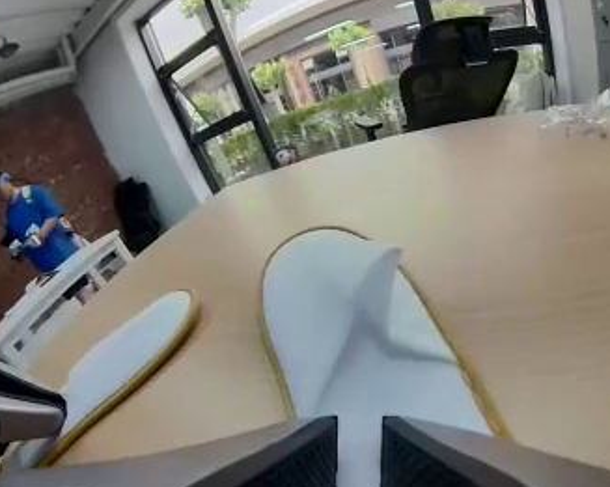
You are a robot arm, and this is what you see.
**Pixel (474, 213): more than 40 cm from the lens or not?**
No

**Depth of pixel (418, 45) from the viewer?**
81.0 cm

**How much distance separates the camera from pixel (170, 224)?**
343.5 cm

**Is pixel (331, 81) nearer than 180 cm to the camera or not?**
No

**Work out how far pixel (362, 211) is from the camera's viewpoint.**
29.4 cm

